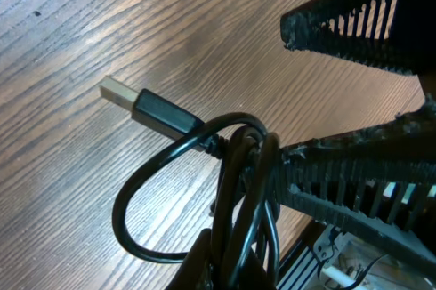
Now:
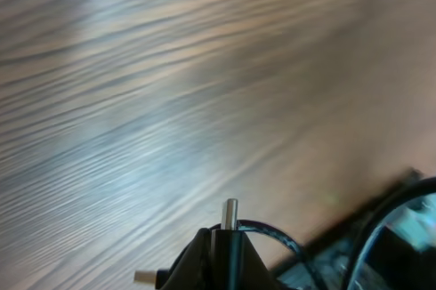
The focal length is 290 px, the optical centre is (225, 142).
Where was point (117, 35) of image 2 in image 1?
[10, 104]
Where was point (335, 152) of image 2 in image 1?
[293, 137]
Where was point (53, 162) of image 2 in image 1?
out of view
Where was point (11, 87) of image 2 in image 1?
out of view
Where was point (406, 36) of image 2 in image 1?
hidden
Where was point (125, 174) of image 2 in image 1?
[74, 230]
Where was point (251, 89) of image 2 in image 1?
hidden
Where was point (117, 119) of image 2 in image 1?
[43, 182]
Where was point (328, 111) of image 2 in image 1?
[267, 101]
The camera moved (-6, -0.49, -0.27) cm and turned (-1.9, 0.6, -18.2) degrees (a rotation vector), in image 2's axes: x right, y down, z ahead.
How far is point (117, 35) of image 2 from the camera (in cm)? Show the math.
Match in image 1: (10, 104)
Lens distortion: small
Without the rotation = (10, 104) rotated by (1.9, -0.6, 18.2) degrees = (28, 27)
Shift in x = 28 - 117 = -89 px
Pixels from centre = 28 - 225 = -197 px
Depth = (focal length * move right - pixels from centre * move ahead) / shift = (290 * (-6) - (-197) * (-0.27)) / (-89) = (-1740 - 53.19) / (-89) = -1793.19 / (-89) = 20.1 cm
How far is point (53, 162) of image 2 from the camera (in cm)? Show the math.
Match in image 1: out of view, so can't triangulate
Depth by eye ~ 21.2 cm
